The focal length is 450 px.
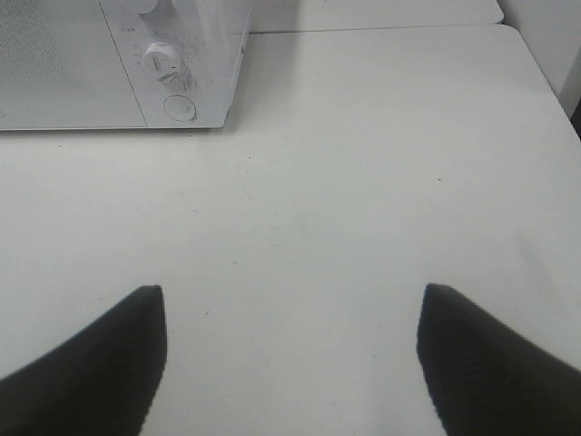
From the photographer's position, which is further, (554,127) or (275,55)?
(275,55)

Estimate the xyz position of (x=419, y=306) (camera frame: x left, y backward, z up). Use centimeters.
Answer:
(-10.9, -38.4, -9.0)

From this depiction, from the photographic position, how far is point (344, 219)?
452 mm

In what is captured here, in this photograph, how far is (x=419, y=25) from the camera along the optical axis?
686mm

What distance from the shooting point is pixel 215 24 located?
48.8 cm

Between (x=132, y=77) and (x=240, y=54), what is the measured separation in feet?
0.566

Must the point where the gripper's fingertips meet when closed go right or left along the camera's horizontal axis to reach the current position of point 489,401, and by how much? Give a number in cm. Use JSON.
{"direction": "right", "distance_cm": 3.6}

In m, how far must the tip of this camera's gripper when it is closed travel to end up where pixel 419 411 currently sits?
0.260

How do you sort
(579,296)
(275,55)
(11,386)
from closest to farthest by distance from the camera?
1. (11,386)
2. (579,296)
3. (275,55)

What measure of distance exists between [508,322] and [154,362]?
0.338 metres

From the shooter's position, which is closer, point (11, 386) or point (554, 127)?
point (11, 386)

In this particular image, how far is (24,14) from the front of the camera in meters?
0.443

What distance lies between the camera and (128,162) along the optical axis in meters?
0.532

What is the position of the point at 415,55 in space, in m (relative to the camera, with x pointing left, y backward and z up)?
(-0.173, -0.635, 0.201)

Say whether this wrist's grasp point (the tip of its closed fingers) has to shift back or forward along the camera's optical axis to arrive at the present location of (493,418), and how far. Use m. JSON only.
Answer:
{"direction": "back", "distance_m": 0.037}

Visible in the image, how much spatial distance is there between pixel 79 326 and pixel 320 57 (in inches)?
18.15

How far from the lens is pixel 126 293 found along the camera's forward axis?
41.4 centimetres

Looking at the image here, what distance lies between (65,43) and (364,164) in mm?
335

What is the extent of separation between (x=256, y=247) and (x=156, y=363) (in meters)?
0.325

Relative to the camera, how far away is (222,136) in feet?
1.805

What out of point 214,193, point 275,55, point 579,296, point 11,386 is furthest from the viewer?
point 275,55

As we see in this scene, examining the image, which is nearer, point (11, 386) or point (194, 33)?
point (11, 386)

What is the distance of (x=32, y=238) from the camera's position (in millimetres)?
466

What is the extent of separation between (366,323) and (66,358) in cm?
32.2

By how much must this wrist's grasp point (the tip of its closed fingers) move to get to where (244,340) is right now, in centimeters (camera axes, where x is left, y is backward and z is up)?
(3.8, -25.5, -8.4)

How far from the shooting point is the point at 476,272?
1.319ft

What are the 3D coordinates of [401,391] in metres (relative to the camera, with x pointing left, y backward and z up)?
(-0.083, -0.341, -0.142)
